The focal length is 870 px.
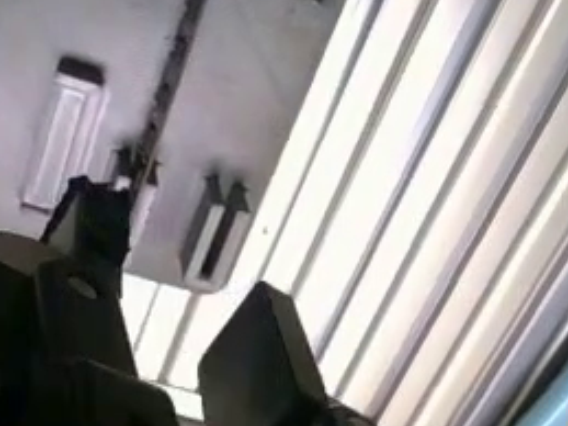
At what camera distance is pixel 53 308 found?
105 millimetres

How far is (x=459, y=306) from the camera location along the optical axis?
1.263ft

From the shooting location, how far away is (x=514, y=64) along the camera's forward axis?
34.5 centimetres

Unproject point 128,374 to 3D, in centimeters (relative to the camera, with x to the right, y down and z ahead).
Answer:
(-1.7, 1.8, 9.4)

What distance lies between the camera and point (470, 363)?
399mm

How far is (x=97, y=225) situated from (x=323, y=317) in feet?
0.83

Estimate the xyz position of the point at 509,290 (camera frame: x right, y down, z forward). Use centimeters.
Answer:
(9.5, 3.4, 38.6)

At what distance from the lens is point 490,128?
0.35m

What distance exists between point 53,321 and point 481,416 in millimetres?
342

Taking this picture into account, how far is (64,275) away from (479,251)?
0.933ft

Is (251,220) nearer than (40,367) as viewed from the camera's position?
No

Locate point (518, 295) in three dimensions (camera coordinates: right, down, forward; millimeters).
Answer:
(99, 36, 387)

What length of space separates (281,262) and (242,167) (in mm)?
49

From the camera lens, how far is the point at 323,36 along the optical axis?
32.0cm

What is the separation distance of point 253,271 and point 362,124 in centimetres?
7.4

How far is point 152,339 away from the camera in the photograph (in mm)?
370

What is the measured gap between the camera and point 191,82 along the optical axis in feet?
1.05

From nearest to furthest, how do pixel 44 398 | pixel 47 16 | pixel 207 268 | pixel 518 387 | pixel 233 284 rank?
pixel 44 398, pixel 47 16, pixel 207 268, pixel 233 284, pixel 518 387

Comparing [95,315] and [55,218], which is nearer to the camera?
[95,315]

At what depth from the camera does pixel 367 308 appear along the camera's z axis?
1.244 ft

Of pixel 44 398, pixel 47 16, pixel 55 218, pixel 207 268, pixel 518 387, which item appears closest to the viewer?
pixel 44 398

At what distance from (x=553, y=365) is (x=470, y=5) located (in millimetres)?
168
